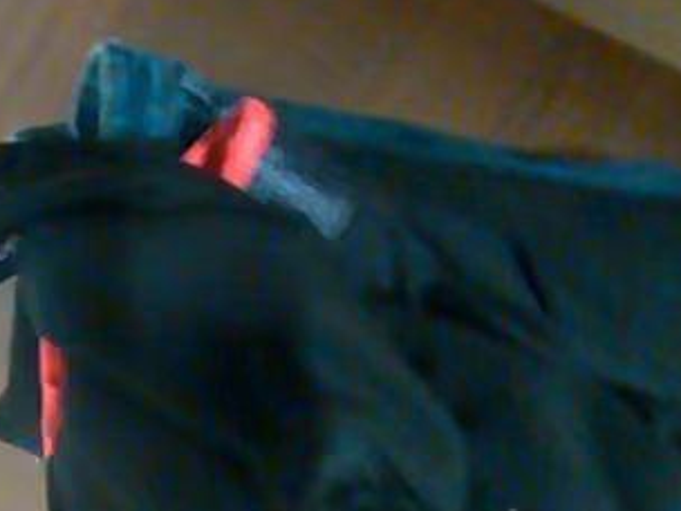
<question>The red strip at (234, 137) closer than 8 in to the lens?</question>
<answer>No.</answer>
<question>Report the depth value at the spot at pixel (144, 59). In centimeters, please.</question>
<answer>37.3 cm or so.</answer>
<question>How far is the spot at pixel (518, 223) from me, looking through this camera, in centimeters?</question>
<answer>Roughly 27.8 cm from the viewpoint.</answer>
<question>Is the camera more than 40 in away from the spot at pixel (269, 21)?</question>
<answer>No.</answer>
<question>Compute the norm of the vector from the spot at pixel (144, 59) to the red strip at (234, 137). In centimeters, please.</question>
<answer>They're about 15.1 cm apart.</answer>
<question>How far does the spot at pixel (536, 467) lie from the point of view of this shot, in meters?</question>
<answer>About 0.248 m from the camera.</answer>
